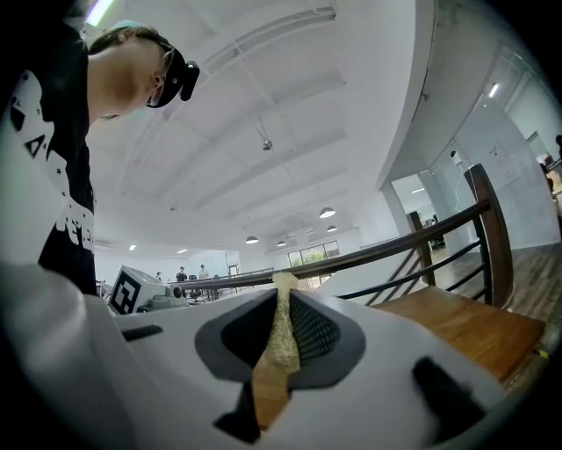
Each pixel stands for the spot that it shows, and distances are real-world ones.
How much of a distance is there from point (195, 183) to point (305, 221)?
4.770 metres

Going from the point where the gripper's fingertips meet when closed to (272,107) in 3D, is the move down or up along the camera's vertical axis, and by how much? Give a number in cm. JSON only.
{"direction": "up", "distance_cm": 224.0}

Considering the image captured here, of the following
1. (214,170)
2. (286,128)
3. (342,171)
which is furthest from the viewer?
(342,171)

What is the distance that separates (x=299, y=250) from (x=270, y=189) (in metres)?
3.196

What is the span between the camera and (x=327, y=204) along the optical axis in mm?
5619

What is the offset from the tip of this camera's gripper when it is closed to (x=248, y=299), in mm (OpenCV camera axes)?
(-18, 0, -22)

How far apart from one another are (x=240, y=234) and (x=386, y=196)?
5.662 metres

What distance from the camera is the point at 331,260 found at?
0.739m

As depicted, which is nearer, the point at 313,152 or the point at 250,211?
the point at 313,152

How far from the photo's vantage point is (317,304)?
3.05 inches

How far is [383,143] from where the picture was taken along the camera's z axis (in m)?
1.568

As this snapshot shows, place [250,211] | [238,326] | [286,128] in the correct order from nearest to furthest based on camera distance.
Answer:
1. [238,326]
2. [286,128]
3. [250,211]

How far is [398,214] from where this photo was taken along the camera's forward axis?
2530 mm

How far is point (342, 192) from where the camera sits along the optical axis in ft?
16.832

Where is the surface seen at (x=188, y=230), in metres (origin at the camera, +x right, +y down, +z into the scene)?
(-3.445, 0.220, 4.137)

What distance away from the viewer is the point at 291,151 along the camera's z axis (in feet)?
10.456

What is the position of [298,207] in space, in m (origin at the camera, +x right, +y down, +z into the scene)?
(0.605, -0.737, 5.773)

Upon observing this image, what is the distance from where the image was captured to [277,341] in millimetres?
81

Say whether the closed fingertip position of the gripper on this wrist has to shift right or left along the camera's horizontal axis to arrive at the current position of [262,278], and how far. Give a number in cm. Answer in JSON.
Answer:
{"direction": "left", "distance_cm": 14.8}

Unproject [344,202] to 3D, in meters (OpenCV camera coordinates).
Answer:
(2.624, -0.959, 5.434)

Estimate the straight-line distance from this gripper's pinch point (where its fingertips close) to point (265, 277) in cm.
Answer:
83.3

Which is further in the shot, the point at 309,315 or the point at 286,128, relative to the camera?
the point at 286,128

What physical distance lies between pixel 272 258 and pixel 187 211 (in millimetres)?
4244

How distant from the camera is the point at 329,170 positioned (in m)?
4.008

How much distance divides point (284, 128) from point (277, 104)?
0.611 metres

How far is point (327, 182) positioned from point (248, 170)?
2728 millimetres
